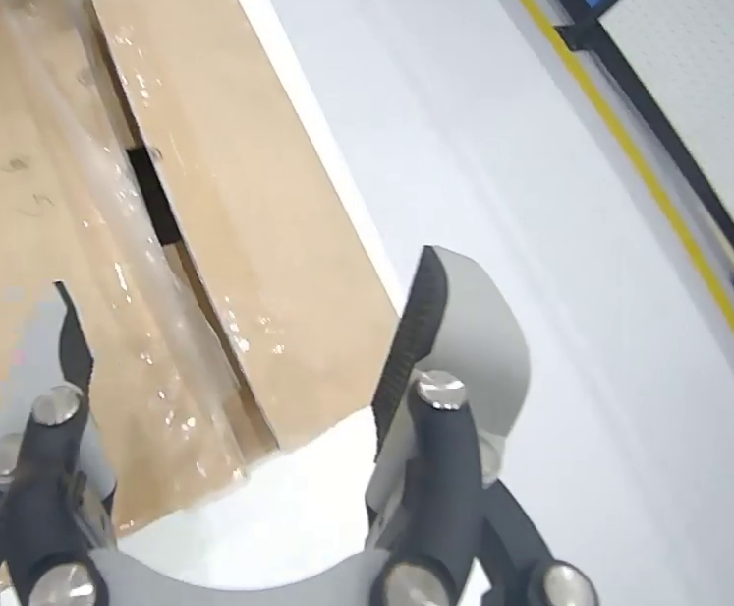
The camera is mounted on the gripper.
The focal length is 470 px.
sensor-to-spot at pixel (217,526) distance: 14.1 in
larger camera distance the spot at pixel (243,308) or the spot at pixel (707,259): The spot at pixel (707,259)
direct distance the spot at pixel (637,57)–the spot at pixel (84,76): 95.4 in
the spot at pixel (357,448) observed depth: 16.9 in
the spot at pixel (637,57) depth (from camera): 82.3 in
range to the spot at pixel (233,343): 8.5 in
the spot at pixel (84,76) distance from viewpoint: 8.3 in
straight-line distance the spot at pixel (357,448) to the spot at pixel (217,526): 5.2 in
